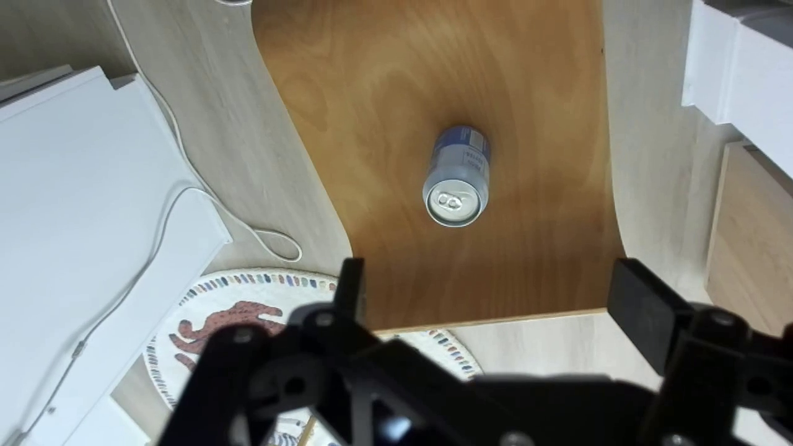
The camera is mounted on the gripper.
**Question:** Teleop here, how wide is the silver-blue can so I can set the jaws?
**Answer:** approximately 6.5 centimeters

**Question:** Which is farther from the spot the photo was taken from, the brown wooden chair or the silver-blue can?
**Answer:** the brown wooden chair

